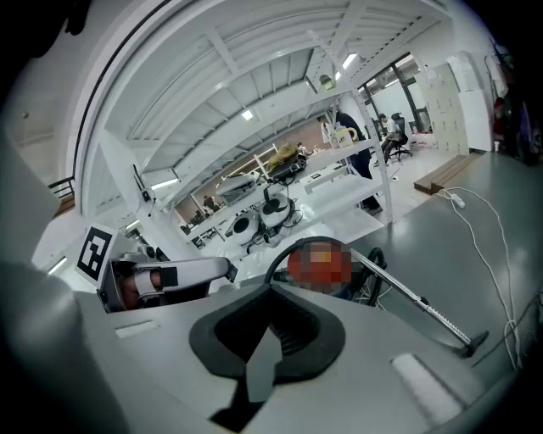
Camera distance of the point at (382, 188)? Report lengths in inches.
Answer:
33.0
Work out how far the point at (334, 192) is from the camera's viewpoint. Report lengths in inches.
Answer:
46.0
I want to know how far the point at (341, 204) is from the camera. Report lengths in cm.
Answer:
94.0
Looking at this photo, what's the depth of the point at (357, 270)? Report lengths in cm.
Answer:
52.2
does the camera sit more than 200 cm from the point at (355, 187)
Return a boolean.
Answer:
False
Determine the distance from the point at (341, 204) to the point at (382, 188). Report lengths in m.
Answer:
0.386
